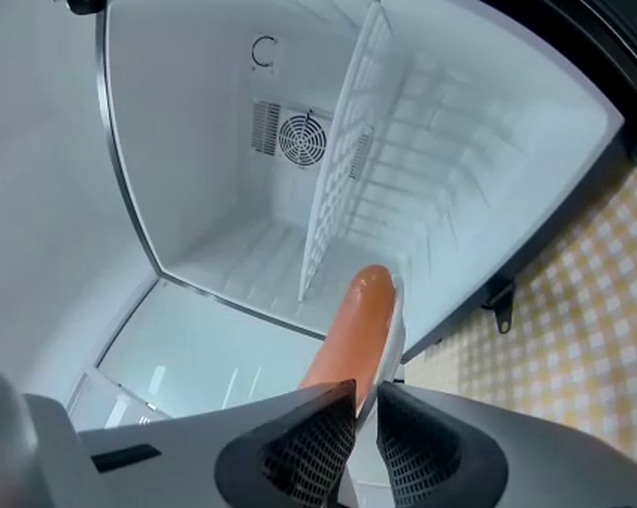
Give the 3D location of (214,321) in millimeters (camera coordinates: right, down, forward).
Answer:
(-736, 448, 1521)

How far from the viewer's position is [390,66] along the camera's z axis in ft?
0.80

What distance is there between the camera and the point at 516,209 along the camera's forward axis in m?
0.14

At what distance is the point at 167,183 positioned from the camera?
0.30m

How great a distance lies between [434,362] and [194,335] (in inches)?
61.73

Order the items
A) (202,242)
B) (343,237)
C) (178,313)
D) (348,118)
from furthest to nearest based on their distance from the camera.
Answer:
(178,313) → (343,237) → (202,242) → (348,118)

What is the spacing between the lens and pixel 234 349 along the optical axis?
1407mm

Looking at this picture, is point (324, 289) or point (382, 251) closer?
point (324, 289)

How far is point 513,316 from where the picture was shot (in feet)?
0.55

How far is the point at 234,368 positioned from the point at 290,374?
0.35m

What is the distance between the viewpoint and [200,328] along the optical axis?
4.820 feet

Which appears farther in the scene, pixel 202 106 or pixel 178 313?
pixel 178 313

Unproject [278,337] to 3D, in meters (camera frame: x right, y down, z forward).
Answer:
(-0.287, 0.560, 1.499)

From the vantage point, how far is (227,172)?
0.42 metres

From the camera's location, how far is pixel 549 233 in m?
0.12

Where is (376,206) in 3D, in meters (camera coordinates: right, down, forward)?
(0.100, -0.086, 0.387)

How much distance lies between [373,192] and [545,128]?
0.27m

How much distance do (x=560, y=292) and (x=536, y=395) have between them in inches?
3.58

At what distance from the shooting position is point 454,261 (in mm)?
232

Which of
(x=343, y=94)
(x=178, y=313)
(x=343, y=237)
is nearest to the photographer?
(x=343, y=94)

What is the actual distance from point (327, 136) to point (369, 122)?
6.7cm

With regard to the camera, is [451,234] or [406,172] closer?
[451,234]

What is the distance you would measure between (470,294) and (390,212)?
0.23m
